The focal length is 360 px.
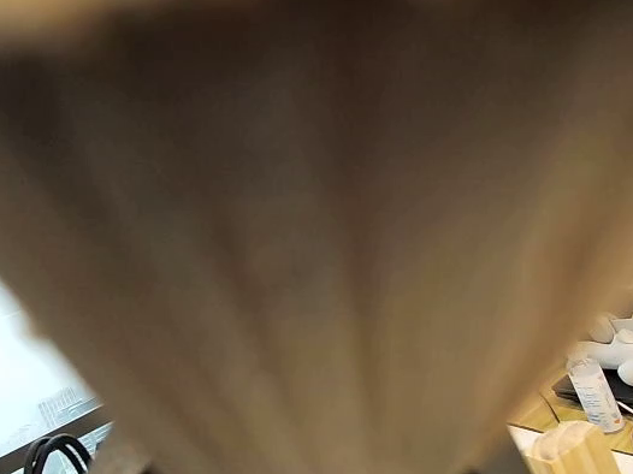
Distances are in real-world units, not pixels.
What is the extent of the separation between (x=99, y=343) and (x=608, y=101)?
8.9 centimetres

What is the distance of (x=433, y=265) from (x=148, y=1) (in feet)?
0.184

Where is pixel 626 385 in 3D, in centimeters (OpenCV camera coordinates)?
(43.1, 20.7, 50.3)

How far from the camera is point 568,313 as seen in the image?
0.066 meters

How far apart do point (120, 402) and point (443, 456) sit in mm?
53

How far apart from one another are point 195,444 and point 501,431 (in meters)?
0.051

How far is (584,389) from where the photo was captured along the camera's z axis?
484mm

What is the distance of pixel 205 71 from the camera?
54 millimetres

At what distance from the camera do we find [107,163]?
55mm

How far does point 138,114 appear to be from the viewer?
0.055 metres

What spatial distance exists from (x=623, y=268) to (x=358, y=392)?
0.057 metres

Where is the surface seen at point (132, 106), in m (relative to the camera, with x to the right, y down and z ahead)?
(-0.027, -0.019, 0.055)

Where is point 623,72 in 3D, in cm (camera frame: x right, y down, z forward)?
(4.9, -2.6, 6.1)

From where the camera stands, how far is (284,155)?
5.3cm

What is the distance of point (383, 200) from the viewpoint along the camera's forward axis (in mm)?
54

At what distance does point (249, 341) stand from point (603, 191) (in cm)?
6.3

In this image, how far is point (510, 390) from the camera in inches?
2.40

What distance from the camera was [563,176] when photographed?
5.9cm
